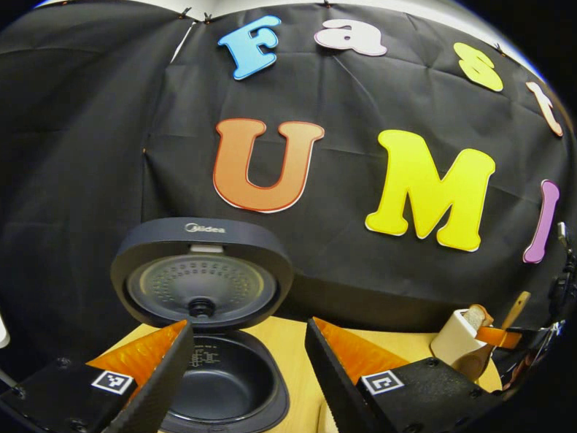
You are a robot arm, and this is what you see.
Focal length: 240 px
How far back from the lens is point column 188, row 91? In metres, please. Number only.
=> 0.669
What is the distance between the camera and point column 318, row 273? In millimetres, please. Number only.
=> 582
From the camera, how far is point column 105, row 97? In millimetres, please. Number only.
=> 513
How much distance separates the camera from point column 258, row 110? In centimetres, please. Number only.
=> 62.5
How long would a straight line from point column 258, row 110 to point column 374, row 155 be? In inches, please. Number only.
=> 14.2
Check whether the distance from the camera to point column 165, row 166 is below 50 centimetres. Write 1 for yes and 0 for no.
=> 0
